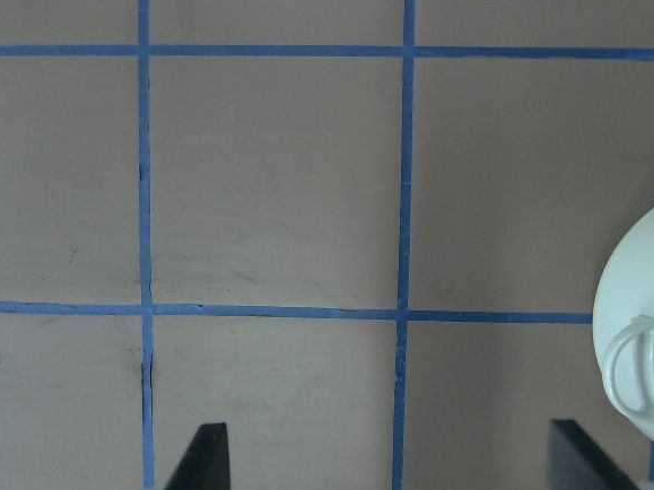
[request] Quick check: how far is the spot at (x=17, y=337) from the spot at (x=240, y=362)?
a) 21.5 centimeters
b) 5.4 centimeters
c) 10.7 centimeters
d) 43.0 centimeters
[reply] a)
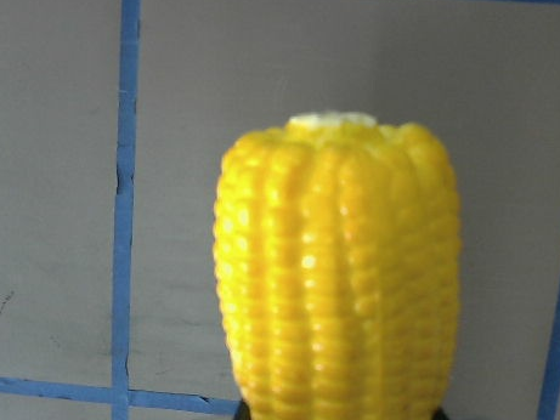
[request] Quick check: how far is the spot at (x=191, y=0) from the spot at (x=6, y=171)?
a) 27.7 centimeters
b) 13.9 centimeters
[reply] b)
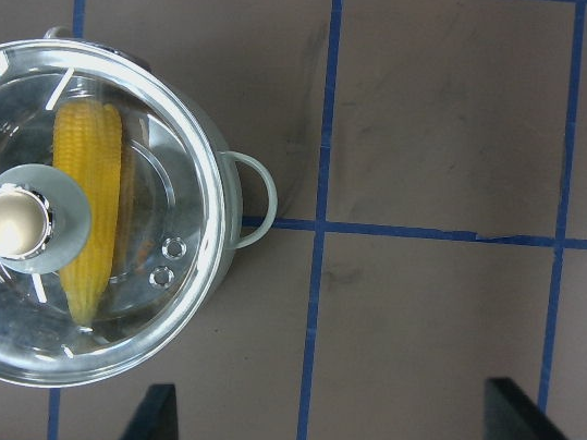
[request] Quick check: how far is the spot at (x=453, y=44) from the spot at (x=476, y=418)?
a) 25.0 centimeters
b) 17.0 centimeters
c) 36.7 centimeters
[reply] c)
